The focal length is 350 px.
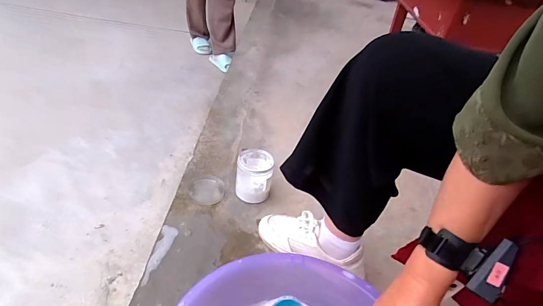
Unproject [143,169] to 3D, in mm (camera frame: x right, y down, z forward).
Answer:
(-521, 67, 1388)

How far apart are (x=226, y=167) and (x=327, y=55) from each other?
0.889 meters

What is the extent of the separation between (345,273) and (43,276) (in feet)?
2.932

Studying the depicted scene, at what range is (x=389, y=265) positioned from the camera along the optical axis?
0.710 metres

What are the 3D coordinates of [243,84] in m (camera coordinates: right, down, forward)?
(-0.106, -0.253, 1.330)

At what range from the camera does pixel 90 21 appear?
8.136 feet

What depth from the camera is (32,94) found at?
1.748m

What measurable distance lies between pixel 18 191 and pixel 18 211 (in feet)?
0.339

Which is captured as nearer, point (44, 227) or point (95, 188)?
point (44, 227)

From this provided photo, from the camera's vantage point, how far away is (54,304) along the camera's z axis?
0.884 metres

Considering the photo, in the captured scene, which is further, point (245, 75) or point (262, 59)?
point (262, 59)

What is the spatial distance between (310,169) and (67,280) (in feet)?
2.710

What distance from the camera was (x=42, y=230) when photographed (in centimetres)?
108.3

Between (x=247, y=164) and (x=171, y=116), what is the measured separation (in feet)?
3.401

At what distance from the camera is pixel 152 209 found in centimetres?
120.6

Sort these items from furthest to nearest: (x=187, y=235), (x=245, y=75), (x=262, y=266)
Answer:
(x=245, y=75)
(x=187, y=235)
(x=262, y=266)

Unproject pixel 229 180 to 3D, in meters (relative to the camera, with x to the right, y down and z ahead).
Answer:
(-0.106, 0.069, 0.856)

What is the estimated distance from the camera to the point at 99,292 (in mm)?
928

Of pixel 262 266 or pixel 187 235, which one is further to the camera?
pixel 187 235

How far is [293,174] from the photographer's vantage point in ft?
1.801

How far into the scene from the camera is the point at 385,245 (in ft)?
2.421

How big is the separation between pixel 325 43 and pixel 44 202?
139.6 cm

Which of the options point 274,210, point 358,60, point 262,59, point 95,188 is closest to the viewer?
point 358,60
